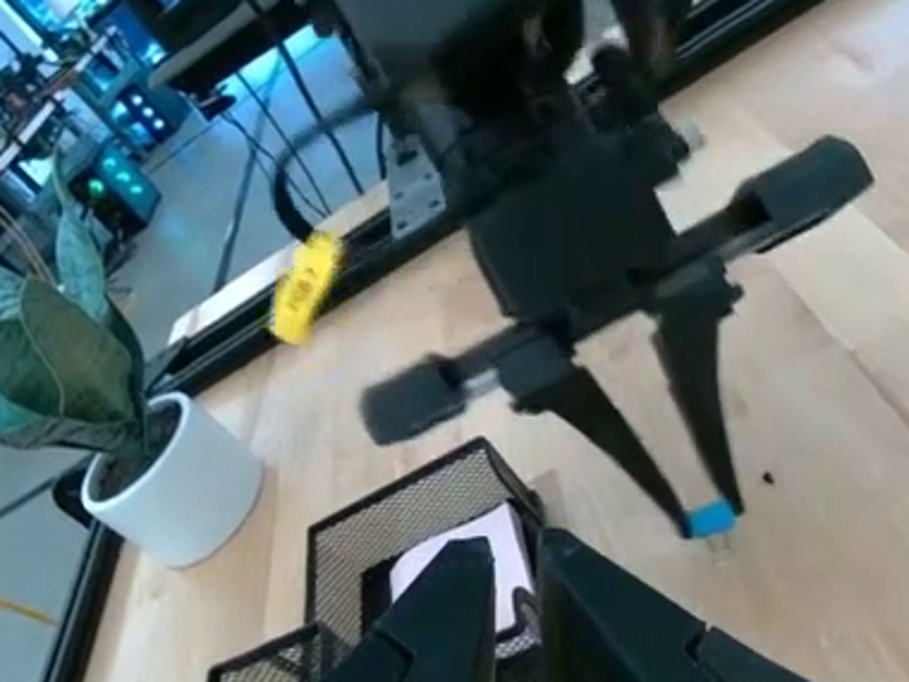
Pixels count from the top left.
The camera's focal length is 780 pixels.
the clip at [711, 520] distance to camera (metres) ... 0.299
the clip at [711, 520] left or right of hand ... right
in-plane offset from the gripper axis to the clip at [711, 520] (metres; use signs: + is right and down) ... (0.096, 0.083)
